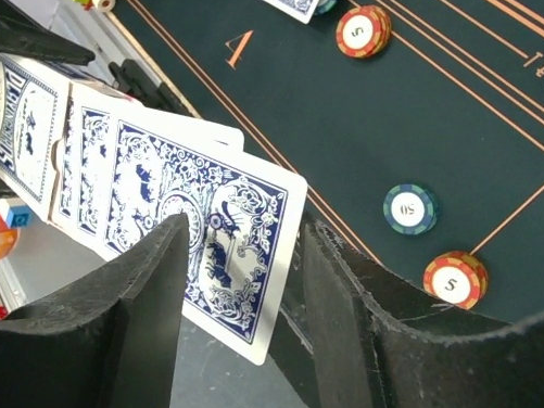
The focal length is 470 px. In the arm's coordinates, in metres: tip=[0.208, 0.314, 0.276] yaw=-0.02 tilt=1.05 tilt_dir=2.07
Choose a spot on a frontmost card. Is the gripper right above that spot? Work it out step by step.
Frontmost card: pixel (211, 192)
Spot straight below the gripper: (242, 248)
Error right in the image ≈ -0.010 m
Error up in the image ≈ 0.018 m
Image right, in the arm's axes = (cos(yaw), sin(yaw)) = (cos(-0.02), sin(-0.02)) = (1.000, -0.020)
Image up, in the arm's axes = (-sin(yaw), cos(yaw)) = (0.020, 1.000)
Move = error right × image right + error up × image up = -0.010 × (1.000, -0.020) + 0.018 × (0.020, 1.000) = (-0.010, 0.018) m
Target = tip + move = (0.208, 0.314) + (-0.010, 0.018) = (0.198, 0.332) m
Distance to move = √((-0.010)² + 0.018²) = 0.021 m
Lined up (within 0.02 m)? 0.021 ≥ 0.02, so no
